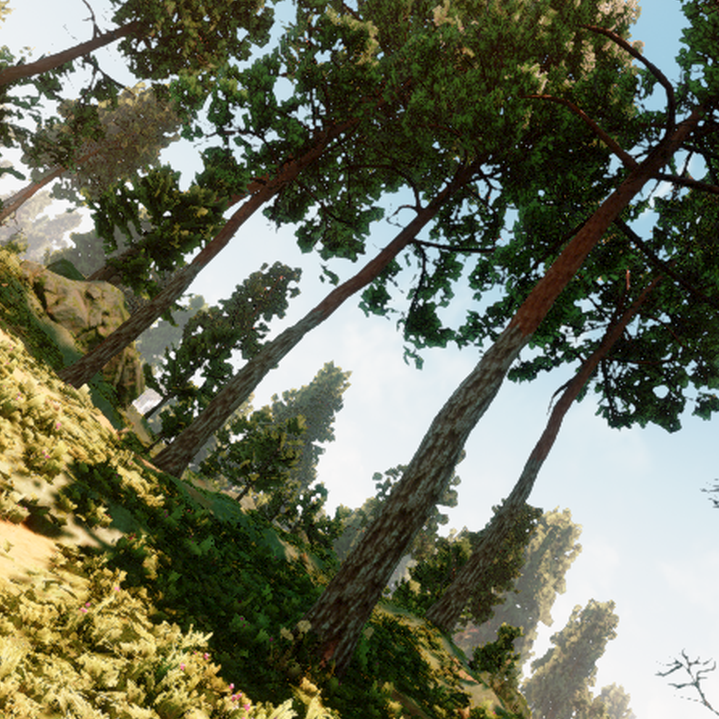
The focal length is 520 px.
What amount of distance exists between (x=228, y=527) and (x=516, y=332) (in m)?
9.56

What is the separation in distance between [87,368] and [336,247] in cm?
1160

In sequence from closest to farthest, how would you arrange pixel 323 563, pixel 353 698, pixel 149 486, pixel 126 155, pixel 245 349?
pixel 353 698 < pixel 149 486 < pixel 323 563 < pixel 245 349 < pixel 126 155

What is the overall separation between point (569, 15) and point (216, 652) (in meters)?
26.4

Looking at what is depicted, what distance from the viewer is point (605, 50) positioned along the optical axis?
21.9 m

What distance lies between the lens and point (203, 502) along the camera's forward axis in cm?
1448

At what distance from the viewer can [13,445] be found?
7.98 meters

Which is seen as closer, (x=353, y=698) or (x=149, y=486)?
(x=353, y=698)

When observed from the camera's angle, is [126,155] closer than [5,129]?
No

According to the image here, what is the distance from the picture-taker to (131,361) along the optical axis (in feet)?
84.1

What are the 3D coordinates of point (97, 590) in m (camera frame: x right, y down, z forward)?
(-3.17, 2.81, 6.08)

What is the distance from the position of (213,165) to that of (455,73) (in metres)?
14.8

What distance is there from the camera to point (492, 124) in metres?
17.3

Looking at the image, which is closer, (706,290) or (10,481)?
(10,481)

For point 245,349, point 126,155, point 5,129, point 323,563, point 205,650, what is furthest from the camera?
point 126,155

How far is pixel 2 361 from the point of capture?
1050 cm

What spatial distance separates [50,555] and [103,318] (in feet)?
64.1

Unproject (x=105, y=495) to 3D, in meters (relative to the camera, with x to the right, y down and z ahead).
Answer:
(-4.48, 2.42, 8.96)

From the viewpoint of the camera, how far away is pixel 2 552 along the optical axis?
5.90 metres

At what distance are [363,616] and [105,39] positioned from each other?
35.5 m

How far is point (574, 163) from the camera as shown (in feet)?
62.4

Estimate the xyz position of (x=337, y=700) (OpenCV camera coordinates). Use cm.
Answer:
(-29, 451, 656)

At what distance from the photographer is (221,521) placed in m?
14.5
